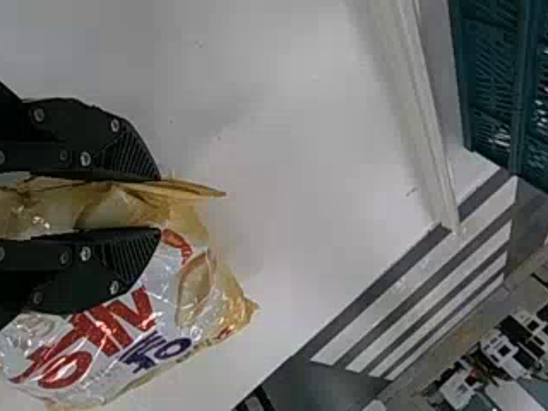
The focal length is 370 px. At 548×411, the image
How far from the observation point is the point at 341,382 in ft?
13.387

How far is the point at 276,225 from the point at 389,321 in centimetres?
355.4

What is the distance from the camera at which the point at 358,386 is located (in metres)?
4.674

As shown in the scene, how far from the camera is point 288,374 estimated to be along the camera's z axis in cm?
299.7

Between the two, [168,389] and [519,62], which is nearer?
[519,62]

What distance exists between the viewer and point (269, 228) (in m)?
0.360

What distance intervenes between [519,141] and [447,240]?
290.6cm

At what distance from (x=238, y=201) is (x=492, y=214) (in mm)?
3518

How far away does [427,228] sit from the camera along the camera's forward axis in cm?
56.7

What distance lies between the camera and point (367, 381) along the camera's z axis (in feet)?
15.664

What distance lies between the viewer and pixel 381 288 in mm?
2897

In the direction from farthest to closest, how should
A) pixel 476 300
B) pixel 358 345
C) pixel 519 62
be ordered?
pixel 476 300, pixel 358 345, pixel 519 62

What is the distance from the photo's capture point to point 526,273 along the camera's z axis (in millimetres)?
5530

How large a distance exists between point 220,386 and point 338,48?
461 millimetres

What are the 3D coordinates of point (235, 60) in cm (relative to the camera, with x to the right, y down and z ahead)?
(-2.4, -9.2, 23.4)

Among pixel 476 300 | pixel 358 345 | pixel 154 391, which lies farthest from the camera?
pixel 476 300

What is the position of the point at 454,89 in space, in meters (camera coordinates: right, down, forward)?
(0.188, -0.121, 0.384)

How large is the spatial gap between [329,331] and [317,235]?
8.724ft

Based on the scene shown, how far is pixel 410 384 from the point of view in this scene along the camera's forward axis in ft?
20.486

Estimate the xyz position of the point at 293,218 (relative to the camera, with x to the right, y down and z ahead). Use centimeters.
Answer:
(2.0, 1.3, 37.0)

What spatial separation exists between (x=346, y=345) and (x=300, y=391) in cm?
64.5

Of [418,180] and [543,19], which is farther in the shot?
[418,180]

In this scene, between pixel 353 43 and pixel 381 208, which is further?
pixel 381 208
